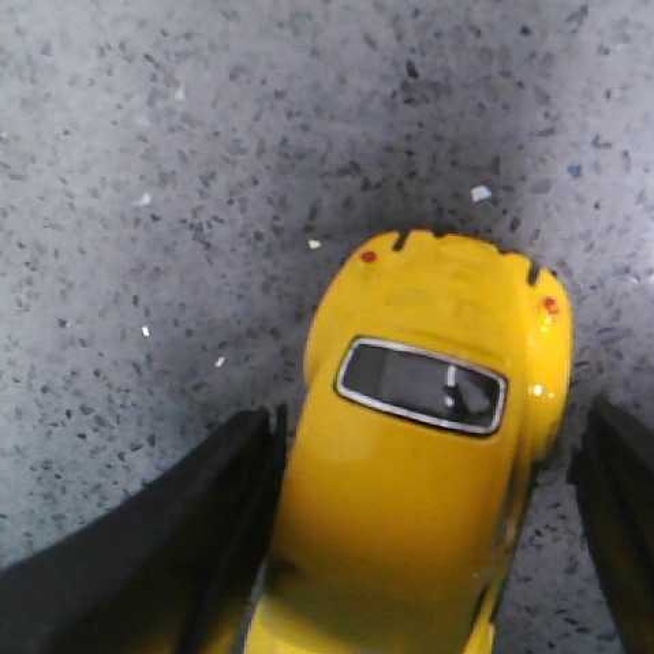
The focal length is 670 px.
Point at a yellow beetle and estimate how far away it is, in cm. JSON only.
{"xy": [440, 354], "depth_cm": 10.2}
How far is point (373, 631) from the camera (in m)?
0.10
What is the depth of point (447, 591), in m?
0.10
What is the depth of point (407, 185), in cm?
12.9
